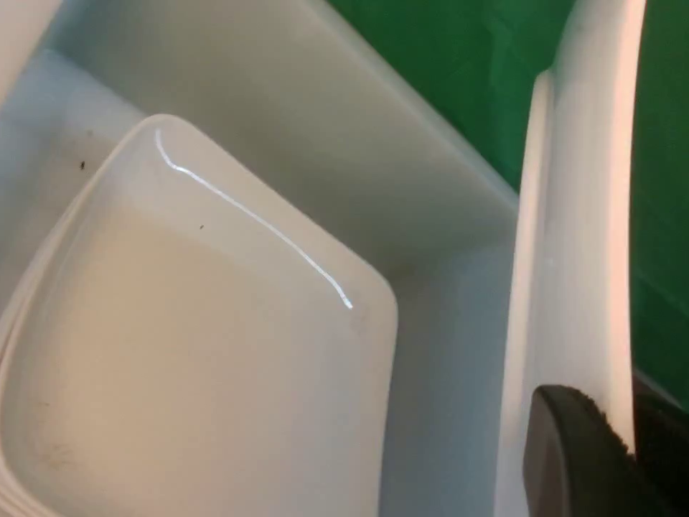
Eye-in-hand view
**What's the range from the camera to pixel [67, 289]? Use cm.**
33.1 centimeters

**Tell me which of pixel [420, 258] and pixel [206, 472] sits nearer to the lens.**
pixel [206, 472]

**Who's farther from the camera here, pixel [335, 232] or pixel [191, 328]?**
pixel [335, 232]

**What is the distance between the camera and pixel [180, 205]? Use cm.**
40.8 centimeters

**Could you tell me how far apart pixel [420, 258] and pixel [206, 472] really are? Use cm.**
25.7 centimeters

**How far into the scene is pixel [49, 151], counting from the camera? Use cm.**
40.0 centimeters

